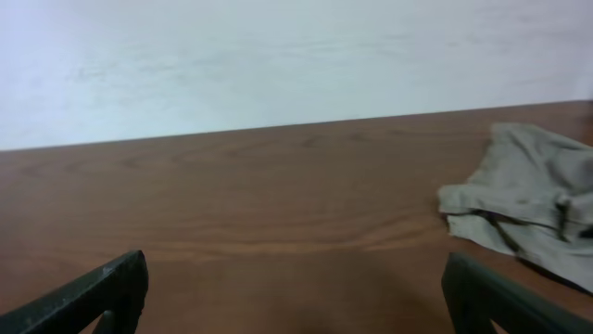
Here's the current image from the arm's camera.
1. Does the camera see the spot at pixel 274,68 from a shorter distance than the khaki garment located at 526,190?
no
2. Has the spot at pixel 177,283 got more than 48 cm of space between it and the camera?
no
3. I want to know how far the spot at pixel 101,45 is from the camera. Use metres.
0.539 m
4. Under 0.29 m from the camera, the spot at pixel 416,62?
no
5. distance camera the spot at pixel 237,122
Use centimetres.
60.7 cm
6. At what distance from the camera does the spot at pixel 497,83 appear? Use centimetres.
55.5 cm
